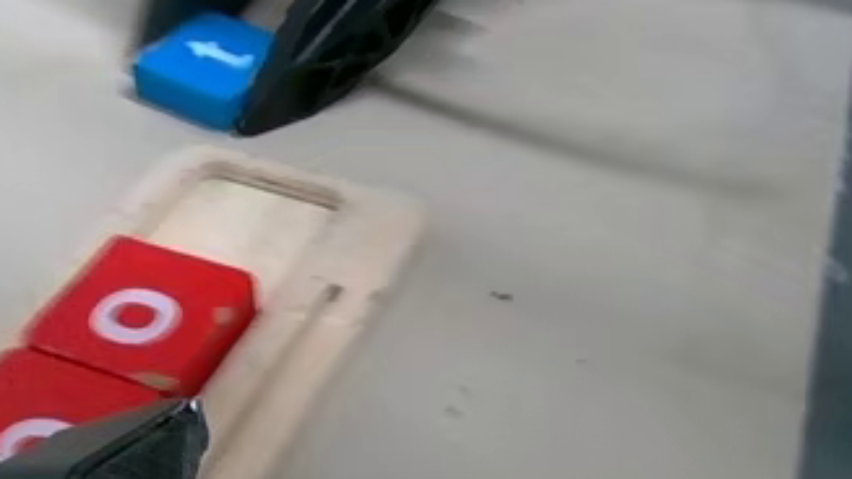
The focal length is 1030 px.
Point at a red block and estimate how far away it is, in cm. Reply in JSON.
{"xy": [149, 316], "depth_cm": 18.2}
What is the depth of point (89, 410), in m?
0.17
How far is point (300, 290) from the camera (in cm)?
20.1
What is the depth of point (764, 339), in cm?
20.1
